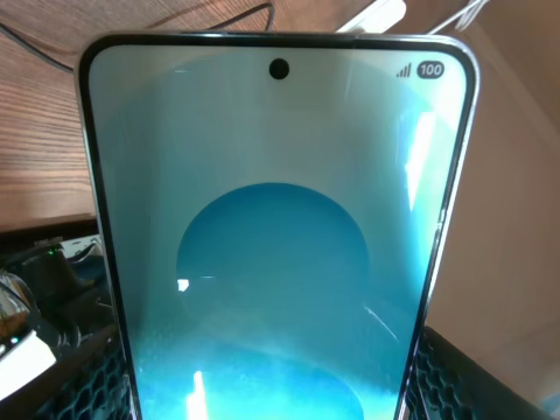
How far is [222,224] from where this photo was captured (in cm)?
7.7

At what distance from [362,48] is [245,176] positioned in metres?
0.031

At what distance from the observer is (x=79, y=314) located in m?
0.430

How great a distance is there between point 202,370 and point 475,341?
920 millimetres

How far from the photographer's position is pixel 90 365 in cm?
7.5

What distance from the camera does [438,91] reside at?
0.069 metres

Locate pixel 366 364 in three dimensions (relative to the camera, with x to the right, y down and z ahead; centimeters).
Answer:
(2.1, 3.7, 9.0)

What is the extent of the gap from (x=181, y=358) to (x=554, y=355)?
3.215 feet

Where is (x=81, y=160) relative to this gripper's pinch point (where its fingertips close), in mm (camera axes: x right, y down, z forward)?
(-203, -86, 291)

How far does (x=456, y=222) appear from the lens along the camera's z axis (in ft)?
2.719

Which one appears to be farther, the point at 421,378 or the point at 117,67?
the point at 421,378

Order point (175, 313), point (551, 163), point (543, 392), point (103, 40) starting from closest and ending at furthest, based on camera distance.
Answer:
point (103, 40) < point (175, 313) < point (551, 163) < point (543, 392)

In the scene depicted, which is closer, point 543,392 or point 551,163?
point 551,163

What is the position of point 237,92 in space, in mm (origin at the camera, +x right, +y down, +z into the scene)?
(-8, -21, 68)

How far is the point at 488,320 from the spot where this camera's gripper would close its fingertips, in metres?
0.898

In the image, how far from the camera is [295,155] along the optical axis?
0.073 metres

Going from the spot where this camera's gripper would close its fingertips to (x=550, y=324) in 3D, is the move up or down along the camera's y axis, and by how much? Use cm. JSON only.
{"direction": "down", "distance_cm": 20.9}

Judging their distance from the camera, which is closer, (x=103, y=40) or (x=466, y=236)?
(x=103, y=40)

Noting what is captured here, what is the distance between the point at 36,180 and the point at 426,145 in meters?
0.399

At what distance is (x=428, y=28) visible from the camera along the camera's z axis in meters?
0.687

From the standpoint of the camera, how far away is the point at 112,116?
6.8 cm

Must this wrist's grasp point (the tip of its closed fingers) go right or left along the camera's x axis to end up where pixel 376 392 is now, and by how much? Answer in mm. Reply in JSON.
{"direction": "right", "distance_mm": 27}

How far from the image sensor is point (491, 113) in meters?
0.784

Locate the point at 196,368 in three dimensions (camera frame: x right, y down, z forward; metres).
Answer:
(-0.020, 0.038, 0.090)

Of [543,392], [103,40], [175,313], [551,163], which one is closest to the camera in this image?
[103,40]

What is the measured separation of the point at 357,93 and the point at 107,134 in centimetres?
4.7
